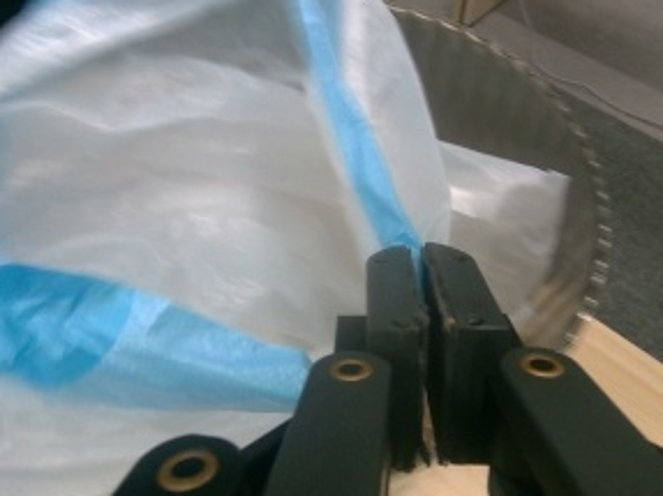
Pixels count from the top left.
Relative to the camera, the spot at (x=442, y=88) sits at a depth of 9.2 inches.
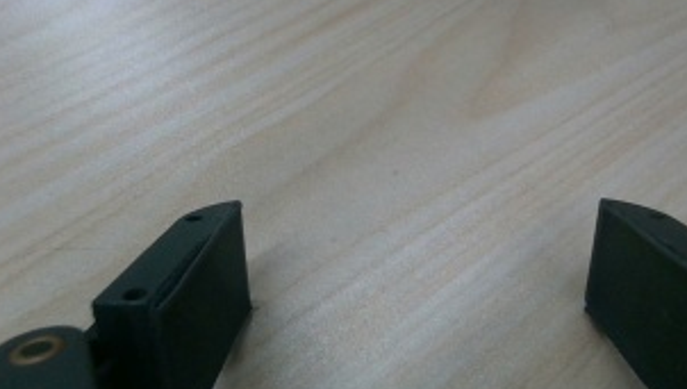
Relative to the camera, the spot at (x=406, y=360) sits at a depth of 3.8 inches.
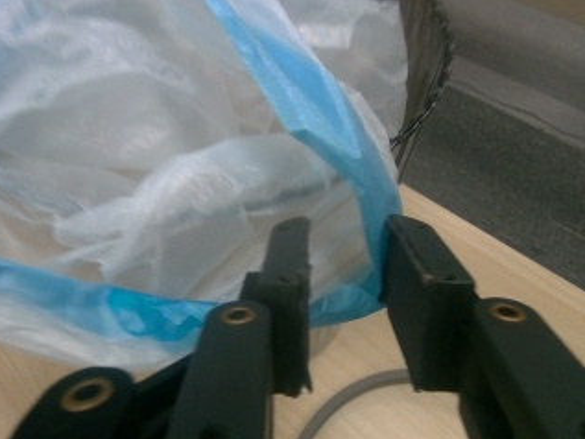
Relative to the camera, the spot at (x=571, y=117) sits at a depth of 55.2 inches.
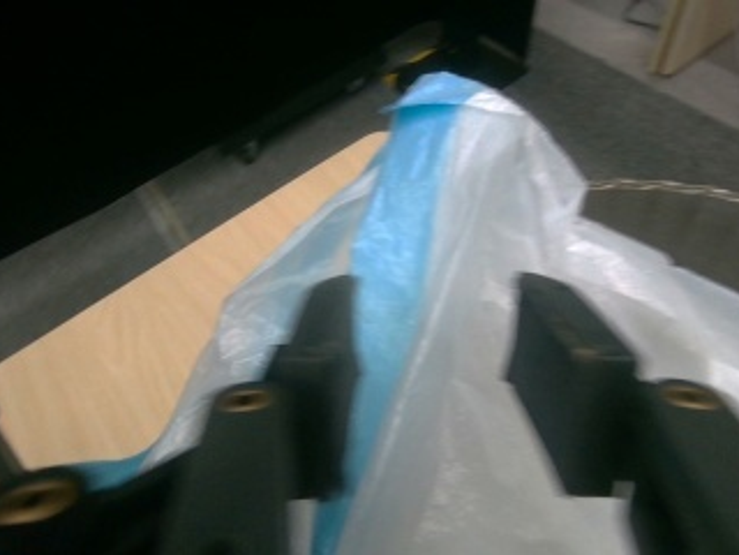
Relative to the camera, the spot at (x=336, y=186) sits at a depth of 21.3 inches.
